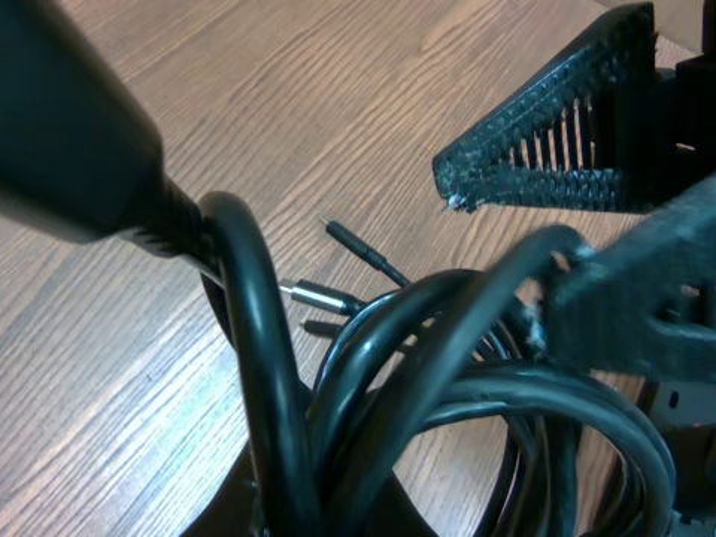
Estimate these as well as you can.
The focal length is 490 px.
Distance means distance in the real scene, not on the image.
distance pixel (x=330, y=331) to pixel (x=469, y=396) ... 0.332 metres
closer to viewer pixel (x=469, y=396) vs pixel (x=273, y=112) ... pixel (x=469, y=396)
point-to-point distance pixel (x=396, y=87)–pixel (x=285, y=96) ... 0.126 metres
camera depth of pixel (x=285, y=96) ... 0.515 metres
